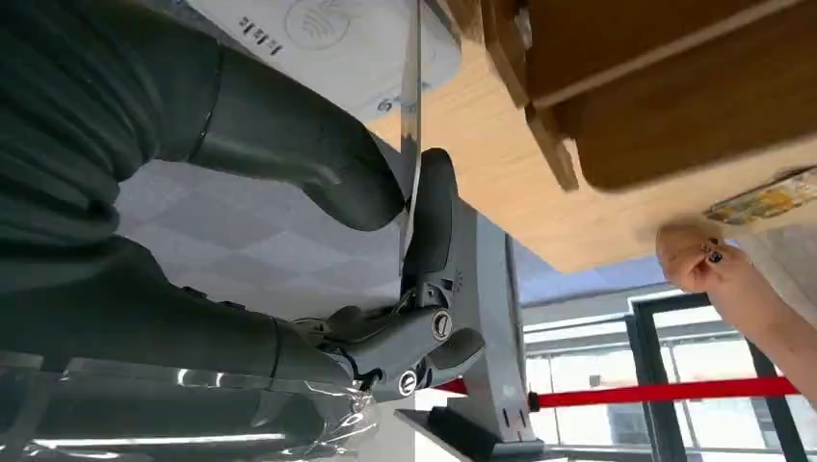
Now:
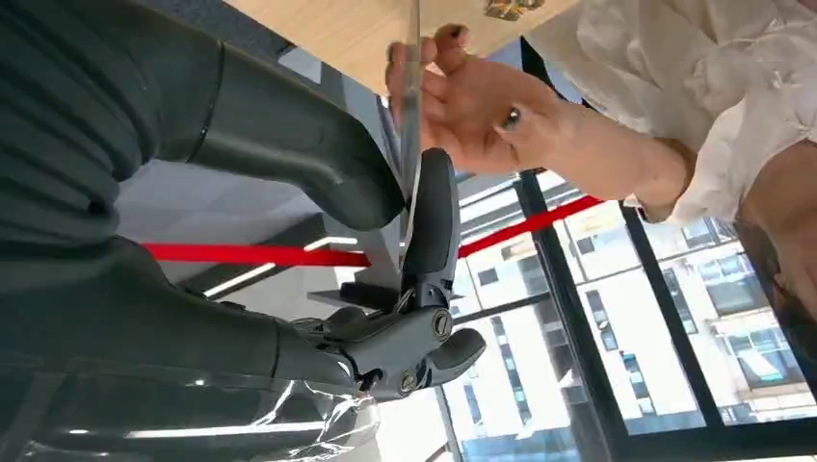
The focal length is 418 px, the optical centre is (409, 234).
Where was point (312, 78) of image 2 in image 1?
hidden
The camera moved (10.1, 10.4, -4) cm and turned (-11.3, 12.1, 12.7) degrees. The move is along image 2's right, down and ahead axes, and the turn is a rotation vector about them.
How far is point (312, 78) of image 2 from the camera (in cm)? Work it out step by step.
In image 1: hidden, so can't triangulate
Depth by eye ≈ 161.2 cm
